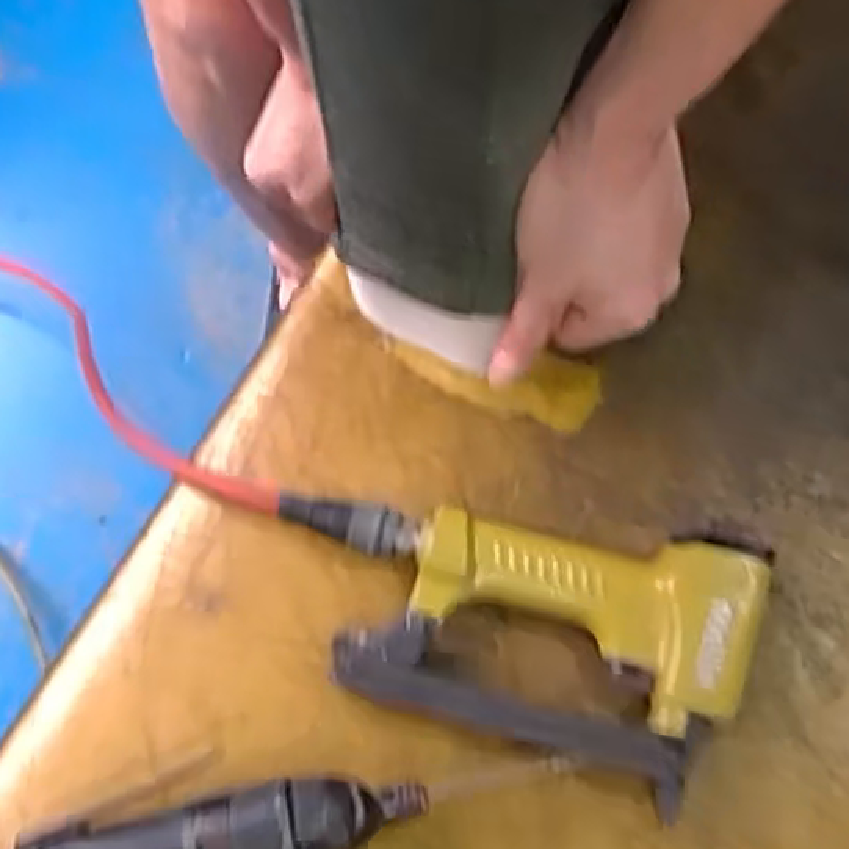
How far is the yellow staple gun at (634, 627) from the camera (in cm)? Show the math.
Edges: (279, 513), (773, 559)
Actual size ≈ 24.8 cm
Apparent size = sqrt((773 - 279)^2 + (559 - 513)^2) = 496 px
Focal length ≈ 1010 px
Depth = focal length * actual size / apparent size = 1010 * 24.8 / 496 = 50.5 cm
